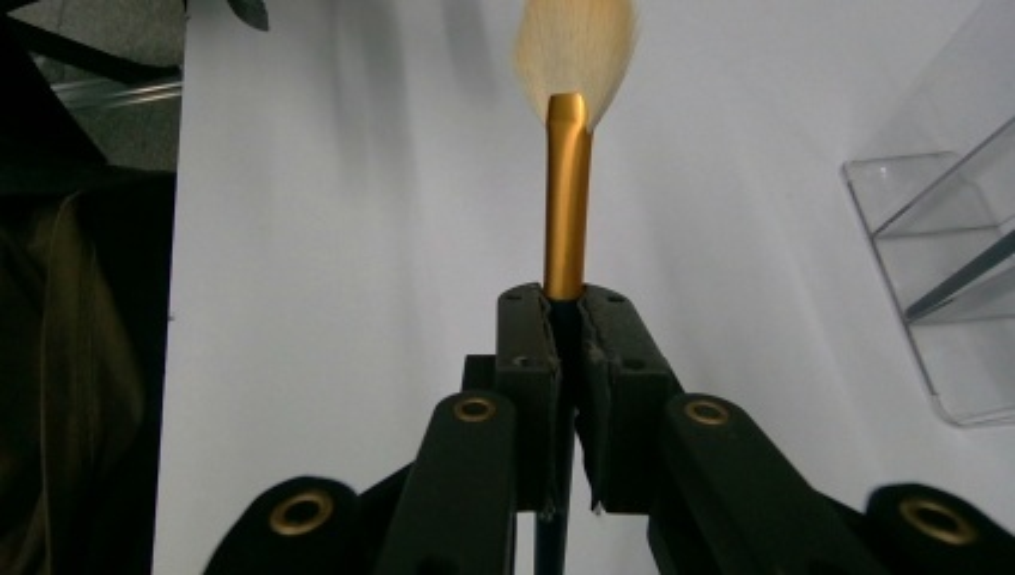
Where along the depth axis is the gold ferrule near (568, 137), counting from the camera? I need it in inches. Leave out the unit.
3.5

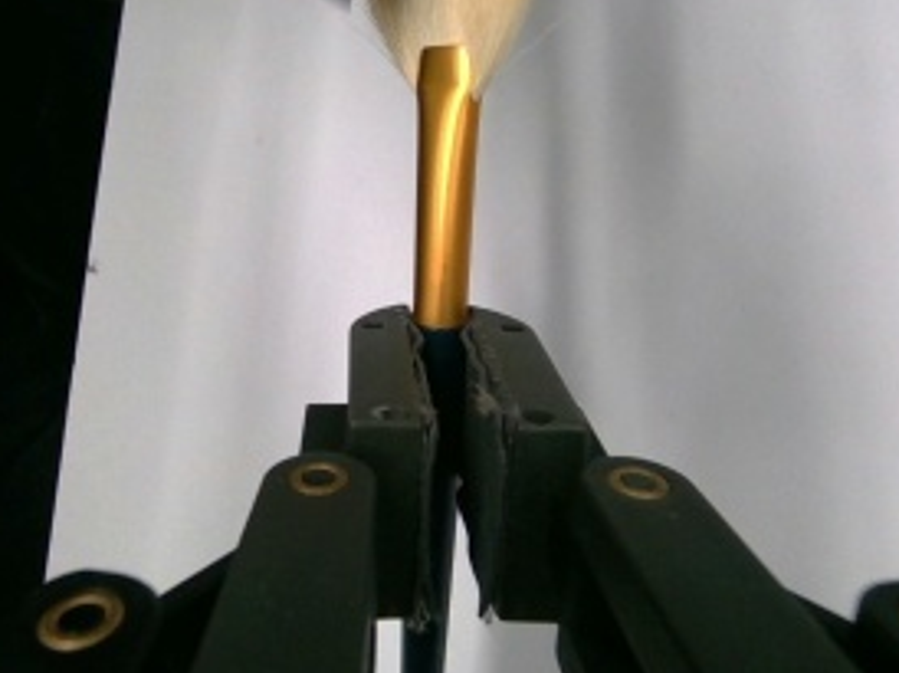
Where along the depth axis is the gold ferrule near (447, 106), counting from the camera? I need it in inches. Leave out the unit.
3.5

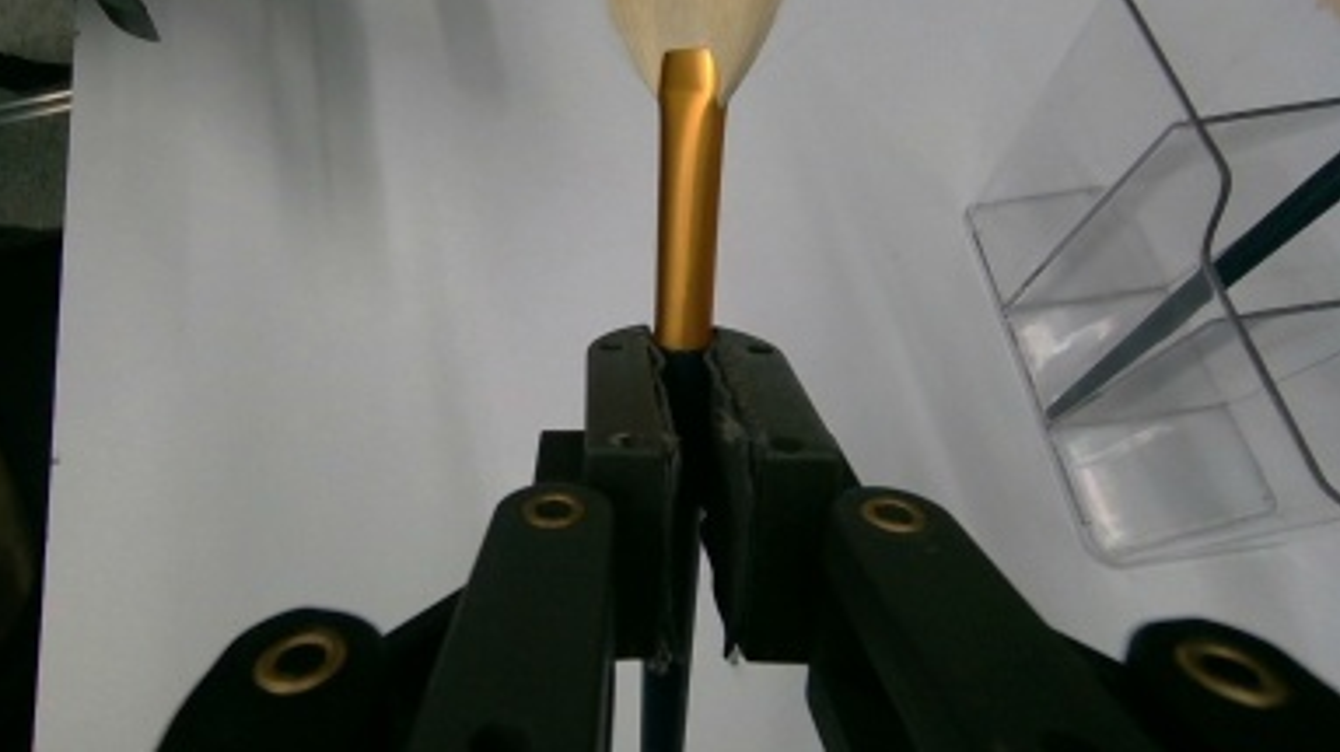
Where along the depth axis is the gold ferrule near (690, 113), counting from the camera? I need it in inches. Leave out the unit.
3.5

